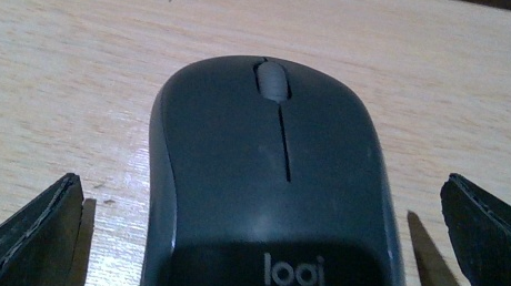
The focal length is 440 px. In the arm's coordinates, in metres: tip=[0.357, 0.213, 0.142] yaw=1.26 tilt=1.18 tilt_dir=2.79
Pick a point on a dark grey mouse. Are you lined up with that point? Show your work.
Dark grey mouse: pixel (272, 198)
Going straight down, the gripper lands at: (257, 191)
Error right in the image ≈ 0.001 m
Error up in the image ≈ -0.007 m
Image right, in the arm's axes = (cos(yaw), sin(yaw)) = (cos(1.26), sin(1.26)) = (0.306, 0.952)
Image up, in the arm's axes = (-sin(yaw), cos(yaw)) = (-0.952, 0.306)
Move = error right × image right + error up × image up = 0.001 × (0.306, 0.952) + (-0.007) × (-0.952, 0.306) = (0.007, -0.001) m
Target = tip + move = (0.357, 0.213) + (0.007, -0.001) = (0.364, 0.212) m
Length of the move = √(0.007² + (-0.001)²) = 0.007 m
Lined up (within 0.02 m)? 0.007 < 0.02, so yes
